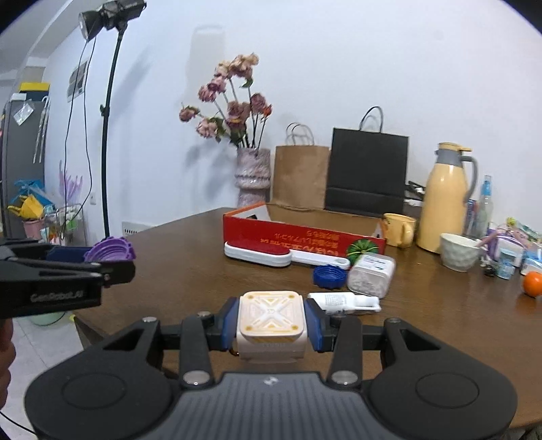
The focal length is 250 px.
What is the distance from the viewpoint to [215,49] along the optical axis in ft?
2.884

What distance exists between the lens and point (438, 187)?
0.559 meters

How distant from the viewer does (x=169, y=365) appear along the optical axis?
205mm

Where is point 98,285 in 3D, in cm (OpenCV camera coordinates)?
(-10.1, 2.4, 12.1)

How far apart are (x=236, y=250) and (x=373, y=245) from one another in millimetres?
247

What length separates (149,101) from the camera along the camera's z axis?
1.072 meters

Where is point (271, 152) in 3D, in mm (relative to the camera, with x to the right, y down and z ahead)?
(-4, -352, 926)

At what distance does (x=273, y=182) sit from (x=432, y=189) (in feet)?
1.810

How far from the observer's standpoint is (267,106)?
697 mm

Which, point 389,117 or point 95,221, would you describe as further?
point 95,221

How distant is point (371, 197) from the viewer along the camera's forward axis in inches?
29.01

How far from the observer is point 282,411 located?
45 mm

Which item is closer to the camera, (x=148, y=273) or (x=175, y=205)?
(x=148, y=273)

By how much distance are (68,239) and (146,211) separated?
85.6 centimetres

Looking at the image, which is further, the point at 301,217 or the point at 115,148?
the point at 115,148

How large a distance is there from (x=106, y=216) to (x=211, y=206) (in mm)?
475

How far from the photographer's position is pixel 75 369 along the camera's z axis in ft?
0.151

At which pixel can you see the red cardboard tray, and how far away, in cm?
[301, 237], 46.6 cm
